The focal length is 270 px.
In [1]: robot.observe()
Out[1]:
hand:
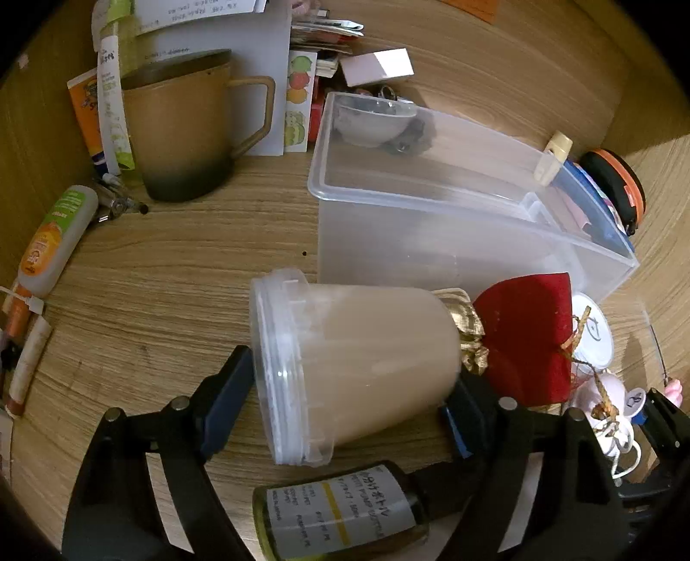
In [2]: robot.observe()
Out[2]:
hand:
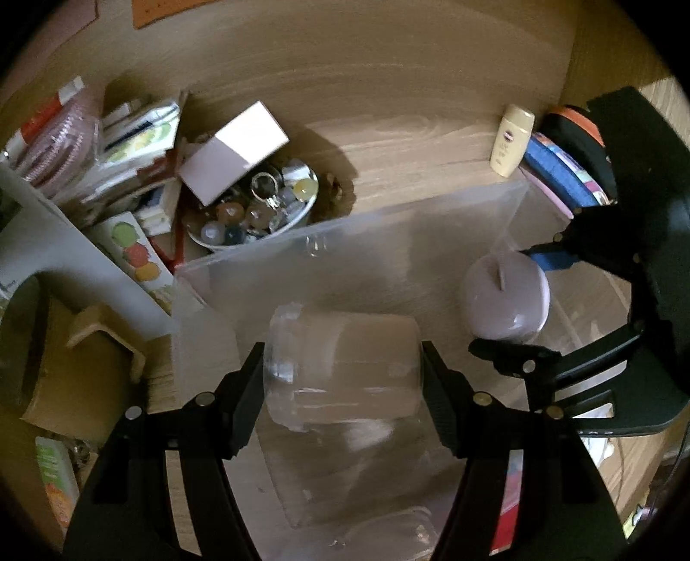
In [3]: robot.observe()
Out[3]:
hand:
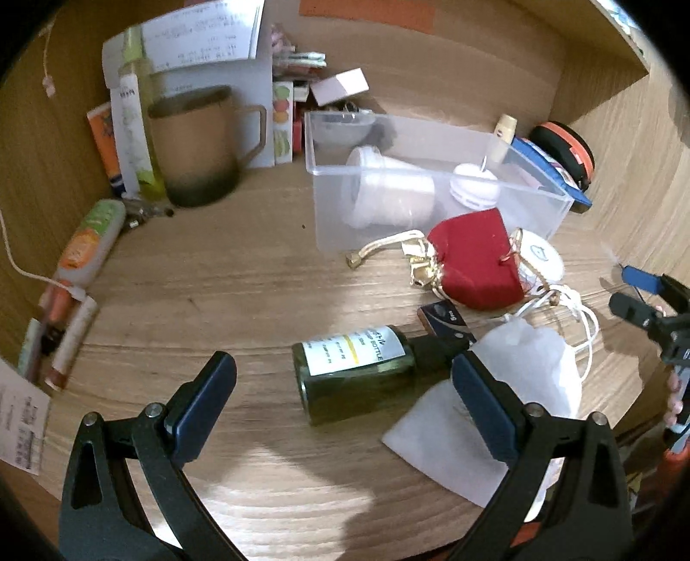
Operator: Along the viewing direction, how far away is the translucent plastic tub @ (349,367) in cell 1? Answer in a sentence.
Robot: Along the camera's viewing axis, the translucent plastic tub @ (349,367) in cell 1 is 70 millimetres out.
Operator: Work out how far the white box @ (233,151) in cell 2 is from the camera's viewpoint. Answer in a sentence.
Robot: The white box @ (233,151) in cell 2 is at a depth of 141 millimetres.
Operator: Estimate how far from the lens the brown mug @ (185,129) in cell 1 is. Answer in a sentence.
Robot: Looking through the camera, the brown mug @ (185,129) in cell 1 is about 135 millimetres away.
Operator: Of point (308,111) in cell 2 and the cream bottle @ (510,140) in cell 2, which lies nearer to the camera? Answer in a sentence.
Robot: Out of point (308,111) in cell 2 and the cream bottle @ (510,140) in cell 2, closest to the camera is point (308,111) in cell 2.
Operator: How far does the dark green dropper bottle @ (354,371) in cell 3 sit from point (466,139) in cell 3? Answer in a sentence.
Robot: The distance from point (466,139) in cell 3 to the dark green dropper bottle @ (354,371) in cell 3 is 331 millimetres.
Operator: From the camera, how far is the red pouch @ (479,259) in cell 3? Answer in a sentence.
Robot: The camera's distance to the red pouch @ (479,259) in cell 3 comes out to 177 millimetres.
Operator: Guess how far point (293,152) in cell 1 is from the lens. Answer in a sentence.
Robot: The estimated depth of point (293,152) in cell 1 from the camera is 247 millimetres.
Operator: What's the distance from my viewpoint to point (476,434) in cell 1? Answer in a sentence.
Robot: The distance between the lens and point (476,434) in cell 1 is 64 millimetres.
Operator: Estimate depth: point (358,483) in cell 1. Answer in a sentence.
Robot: The range from the camera to point (358,483) in cell 1 is 64 millimetres.
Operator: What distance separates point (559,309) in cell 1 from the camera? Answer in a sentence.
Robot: Point (559,309) in cell 1 sits 112 millimetres from the camera.
